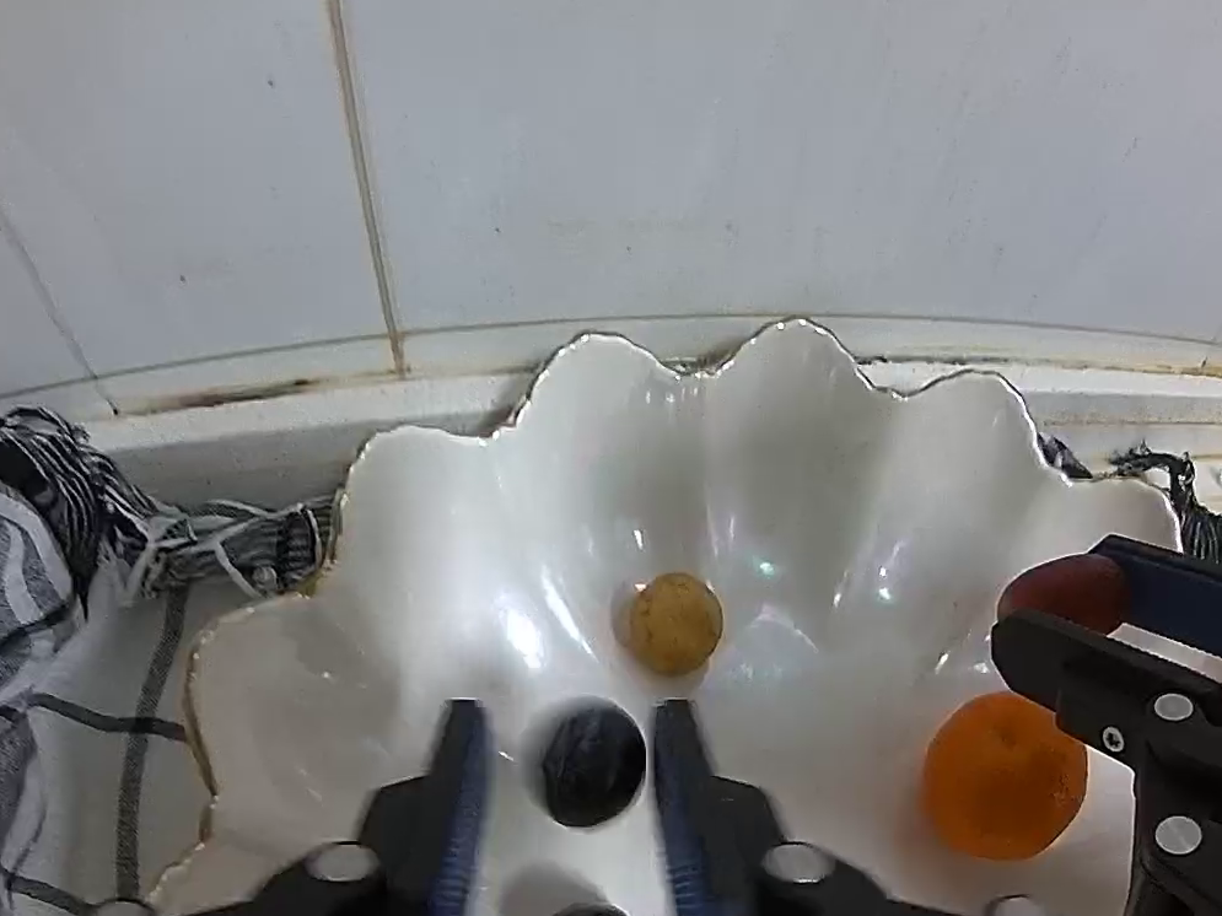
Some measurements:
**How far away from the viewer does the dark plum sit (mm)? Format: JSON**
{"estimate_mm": 106}

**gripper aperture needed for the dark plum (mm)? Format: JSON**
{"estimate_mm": 19}

